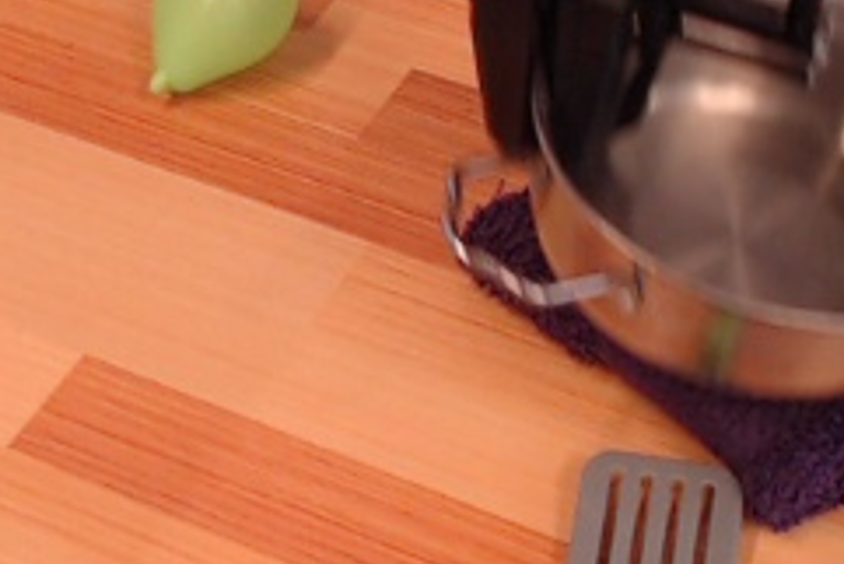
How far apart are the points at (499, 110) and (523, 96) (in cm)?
0.6
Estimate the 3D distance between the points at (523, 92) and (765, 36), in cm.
5.5
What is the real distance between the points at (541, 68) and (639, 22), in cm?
3.7
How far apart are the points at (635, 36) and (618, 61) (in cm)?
0.7
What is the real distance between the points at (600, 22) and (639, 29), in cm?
0.8
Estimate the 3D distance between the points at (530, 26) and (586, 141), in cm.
2.6
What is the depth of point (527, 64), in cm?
43.7
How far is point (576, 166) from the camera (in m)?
0.44
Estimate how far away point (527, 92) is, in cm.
44.3
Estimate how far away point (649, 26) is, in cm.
41.7
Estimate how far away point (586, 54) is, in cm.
42.2
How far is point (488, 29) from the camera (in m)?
0.43
